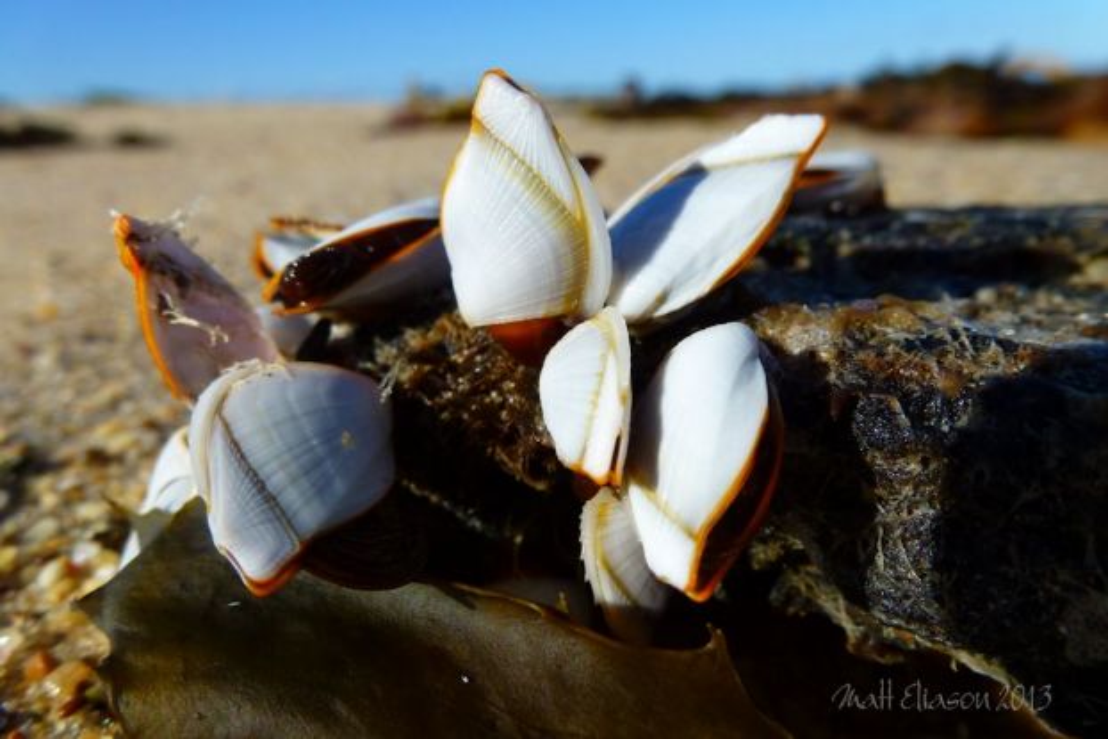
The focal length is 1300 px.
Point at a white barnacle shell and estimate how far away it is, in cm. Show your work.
Location: (704, 458)
Opposite edges: (683, 590), (722, 326)
Apparent size = sqrt((722 - 683)^2 + (590 - 326)^2) = 267 px
True size ≈ 2.9 cm
Distance = focal length * true size / apparent size = 1300 * 2.9 / 267 = 14.1 cm
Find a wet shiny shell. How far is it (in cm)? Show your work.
Location: (287, 460)
Opposite edges: (228, 558), (342, 369)
Apparent size = sqrt((342 - 228)^2 + (558 - 369)^2) = 221 px
True size ≈ 2.5 cm
Distance = focal length * true size / apparent size = 1300 * 2.5 / 221 = 14.7 cm
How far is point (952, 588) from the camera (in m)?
0.146
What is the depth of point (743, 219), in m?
0.155
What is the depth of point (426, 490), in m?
0.171
